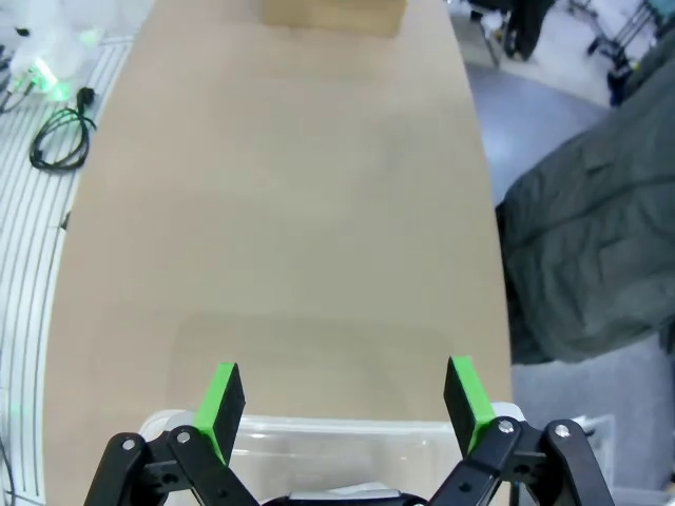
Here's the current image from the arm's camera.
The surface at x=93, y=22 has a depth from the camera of 27.3 in.
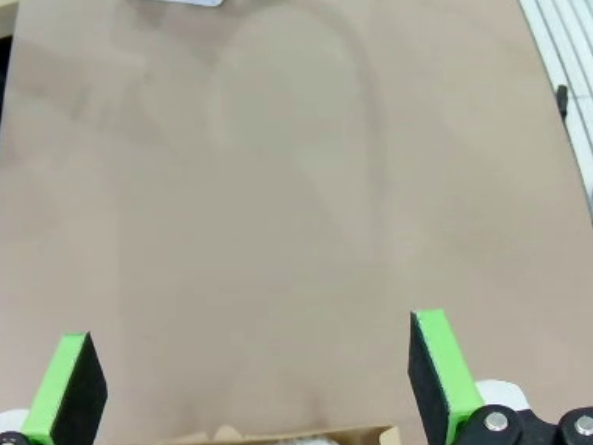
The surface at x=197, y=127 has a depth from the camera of 21.7 in.
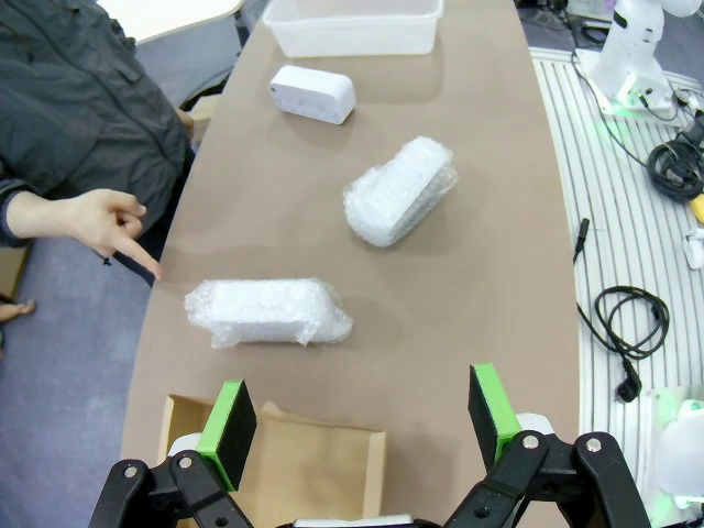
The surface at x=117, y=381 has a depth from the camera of 58.6 in.
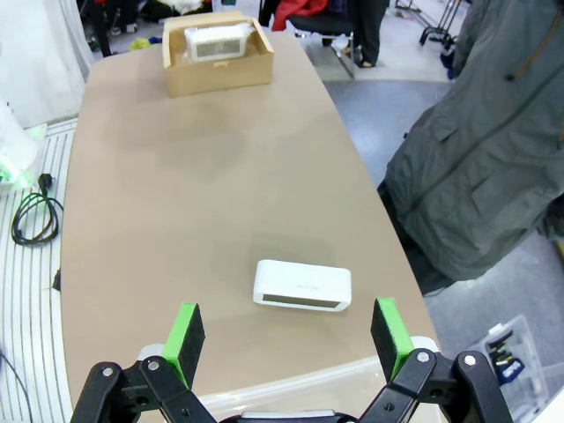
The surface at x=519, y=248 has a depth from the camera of 66.1 in.
